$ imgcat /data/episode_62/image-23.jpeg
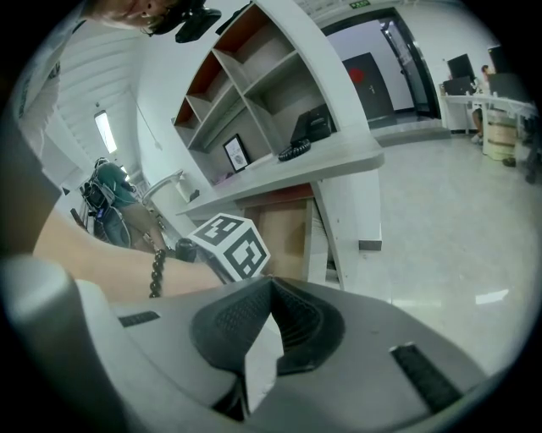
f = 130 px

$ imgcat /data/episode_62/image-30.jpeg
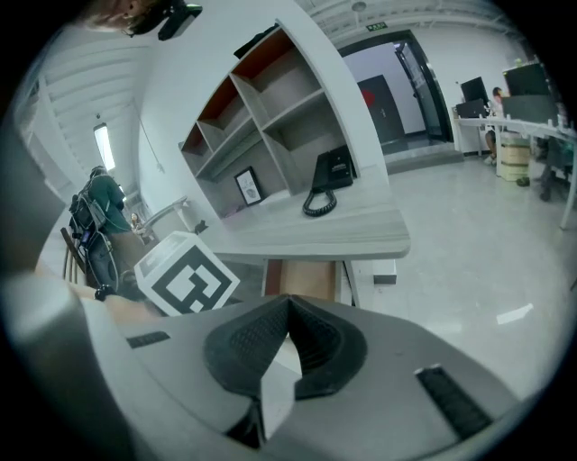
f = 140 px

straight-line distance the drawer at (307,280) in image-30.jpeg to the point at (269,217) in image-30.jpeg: 21.5 cm
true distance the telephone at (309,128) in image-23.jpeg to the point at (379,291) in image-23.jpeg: 81.3 cm
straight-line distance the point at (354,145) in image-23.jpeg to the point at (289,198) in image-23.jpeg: 12.7 cm
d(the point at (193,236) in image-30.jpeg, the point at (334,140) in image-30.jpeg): 53.7 cm
